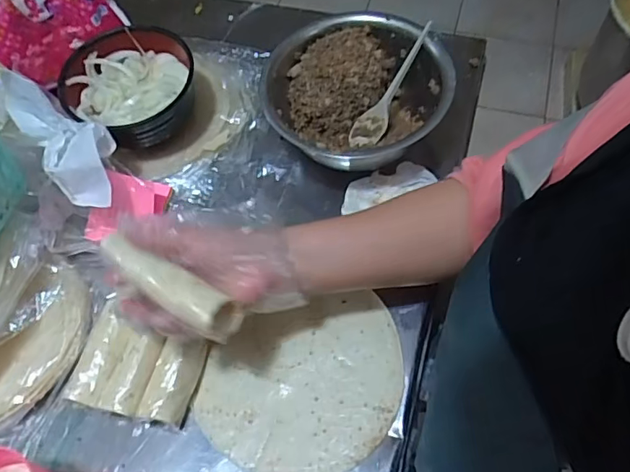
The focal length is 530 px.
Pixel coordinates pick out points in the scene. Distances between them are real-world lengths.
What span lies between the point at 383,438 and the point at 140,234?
0.858 feet

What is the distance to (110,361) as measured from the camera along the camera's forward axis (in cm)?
47.3

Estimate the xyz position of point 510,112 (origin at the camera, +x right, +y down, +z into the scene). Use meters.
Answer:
(0.564, -0.358, 1.528)

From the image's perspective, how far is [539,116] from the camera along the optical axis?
1543mm

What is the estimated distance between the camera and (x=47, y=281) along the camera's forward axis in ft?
1.66

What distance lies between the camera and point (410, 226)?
44.0 cm

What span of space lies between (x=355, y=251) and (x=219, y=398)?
186 mm

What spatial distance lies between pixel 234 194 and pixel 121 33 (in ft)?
0.73

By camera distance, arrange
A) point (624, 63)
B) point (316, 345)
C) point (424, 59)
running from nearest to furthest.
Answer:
point (316, 345) < point (424, 59) < point (624, 63)

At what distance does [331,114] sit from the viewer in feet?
1.94

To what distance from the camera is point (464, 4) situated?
1900 mm

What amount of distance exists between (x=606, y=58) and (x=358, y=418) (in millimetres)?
1107

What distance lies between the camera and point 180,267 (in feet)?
1.35

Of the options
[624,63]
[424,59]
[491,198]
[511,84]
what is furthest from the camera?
[511,84]

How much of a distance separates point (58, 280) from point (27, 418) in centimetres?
12.7

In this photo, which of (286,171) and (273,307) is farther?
(286,171)

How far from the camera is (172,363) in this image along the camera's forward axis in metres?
0.47

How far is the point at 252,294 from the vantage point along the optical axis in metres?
0.40

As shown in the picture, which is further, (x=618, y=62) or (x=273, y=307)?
(x=618, y=62)

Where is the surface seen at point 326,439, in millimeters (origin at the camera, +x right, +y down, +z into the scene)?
(10, 173, 448)

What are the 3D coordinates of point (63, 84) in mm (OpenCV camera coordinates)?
(-268, -163, 566)

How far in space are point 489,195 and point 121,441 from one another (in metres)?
0.38

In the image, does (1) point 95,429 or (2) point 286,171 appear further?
(2) point 286,171
